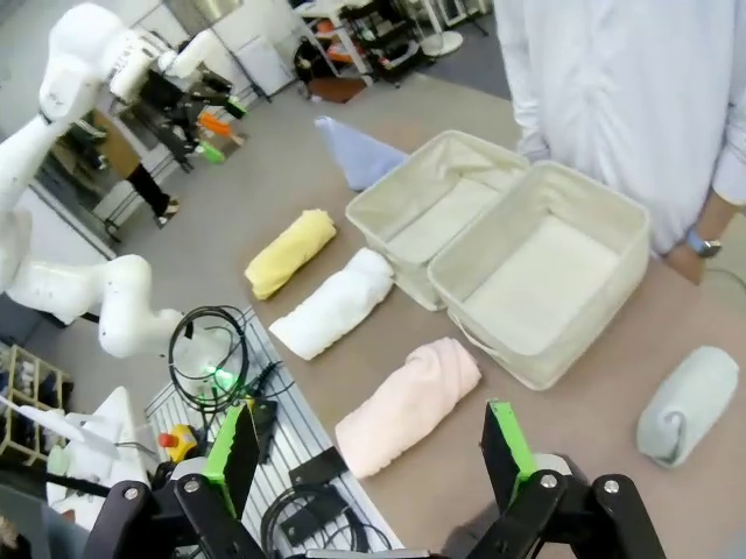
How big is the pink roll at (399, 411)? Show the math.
True size ≈ 23.6 cm
Endpoints: (347, 463), (464, 349)
Size in pixels = √((464 - 347)² + (463 - 349)²) = 163 px
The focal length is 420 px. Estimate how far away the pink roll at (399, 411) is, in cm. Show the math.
Depth = focal length · true size / size in pixels = 420 · 23.6 / 163 = 60.8 cm
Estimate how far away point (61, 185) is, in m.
3.056
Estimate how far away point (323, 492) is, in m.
0.761
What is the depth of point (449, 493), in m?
0.549
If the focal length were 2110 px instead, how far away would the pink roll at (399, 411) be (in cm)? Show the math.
Depth = focal length · true size / size in pixels = 2110 · 23.6 / 163 = 305.5 cm
